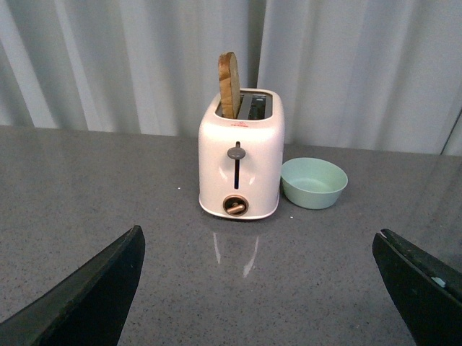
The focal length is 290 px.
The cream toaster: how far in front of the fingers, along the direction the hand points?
26.4cm.

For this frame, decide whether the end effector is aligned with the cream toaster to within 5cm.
No.

